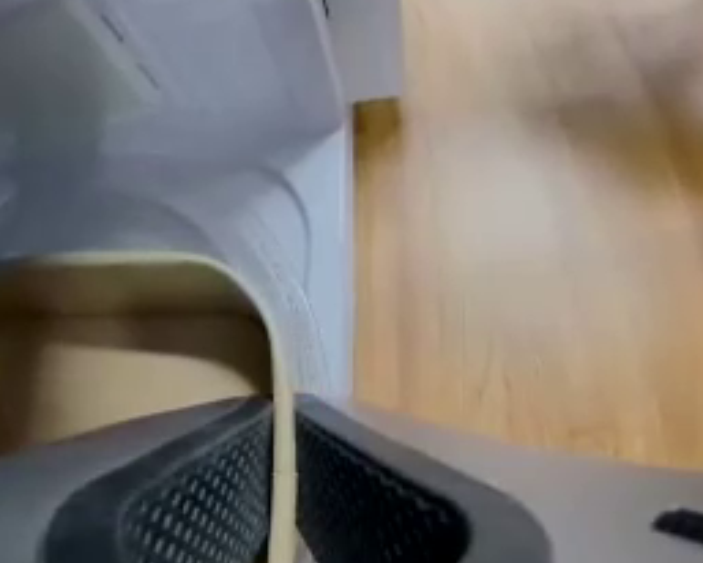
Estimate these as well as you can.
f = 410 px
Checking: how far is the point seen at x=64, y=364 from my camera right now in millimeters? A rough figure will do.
140 mm
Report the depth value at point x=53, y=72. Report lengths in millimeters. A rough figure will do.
136 mm
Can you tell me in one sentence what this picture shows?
A gripper with two dark, textured fingers closes around the pale rim of a beige-lined opening in a whitish-grey object, beside a light brown wood-look surface.
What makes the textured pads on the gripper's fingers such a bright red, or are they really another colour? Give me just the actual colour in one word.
Black
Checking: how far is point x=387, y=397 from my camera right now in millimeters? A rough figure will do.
185 mm
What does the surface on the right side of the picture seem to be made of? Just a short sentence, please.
It seems to be made of wood, or something with a wood-grain look.
